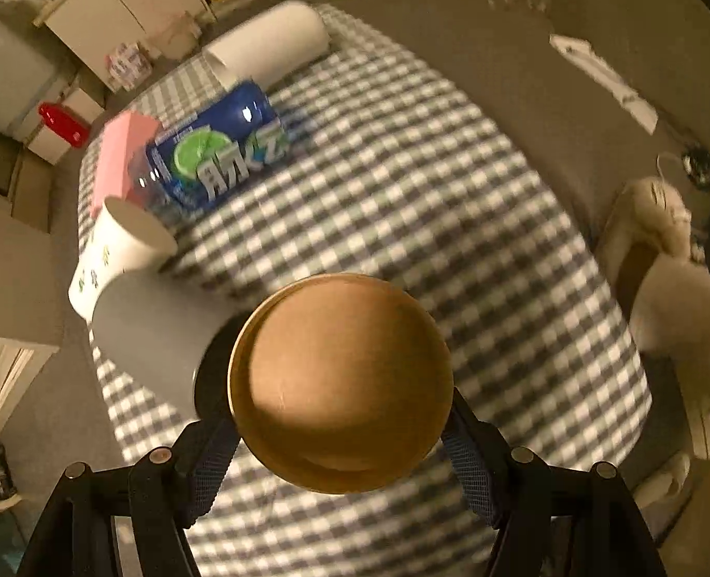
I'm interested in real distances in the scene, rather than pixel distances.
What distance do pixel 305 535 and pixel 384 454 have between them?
0.422 ft

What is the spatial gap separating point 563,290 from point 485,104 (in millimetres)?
456

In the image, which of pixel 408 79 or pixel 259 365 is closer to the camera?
pixel 259 365

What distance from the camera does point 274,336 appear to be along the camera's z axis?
0.100 meters

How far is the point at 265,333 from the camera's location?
101 mm

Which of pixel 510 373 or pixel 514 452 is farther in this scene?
pixel 510 373

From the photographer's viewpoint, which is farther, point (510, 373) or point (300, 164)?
point (300, 164)

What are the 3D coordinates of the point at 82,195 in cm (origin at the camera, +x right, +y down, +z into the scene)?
(-32.7, -12.1, 27.0)

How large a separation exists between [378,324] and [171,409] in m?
0.184

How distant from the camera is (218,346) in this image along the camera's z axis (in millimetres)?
140

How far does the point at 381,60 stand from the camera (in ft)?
0.810

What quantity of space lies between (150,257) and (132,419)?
13.3 cm

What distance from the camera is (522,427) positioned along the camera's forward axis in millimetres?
161

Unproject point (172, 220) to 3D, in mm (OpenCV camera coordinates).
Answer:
(-133, -52, 205)

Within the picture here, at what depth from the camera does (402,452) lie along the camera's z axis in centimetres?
9.3

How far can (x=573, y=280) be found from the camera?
176mm

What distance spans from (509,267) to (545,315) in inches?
1.53

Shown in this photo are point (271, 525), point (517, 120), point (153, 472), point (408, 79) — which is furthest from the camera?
point (517, 120)

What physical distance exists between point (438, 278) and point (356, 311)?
0.346 ft

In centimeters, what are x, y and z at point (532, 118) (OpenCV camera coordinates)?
(31.9, -30.8, 44.9)

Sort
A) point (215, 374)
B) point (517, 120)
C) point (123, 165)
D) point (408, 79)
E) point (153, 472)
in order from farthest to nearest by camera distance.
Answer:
point (517, 120), point (408, 79), point (123, 165), point (215, 374), point (153, 472)

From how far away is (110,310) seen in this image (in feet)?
0.476

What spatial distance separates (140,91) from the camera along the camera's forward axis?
3.680 ft
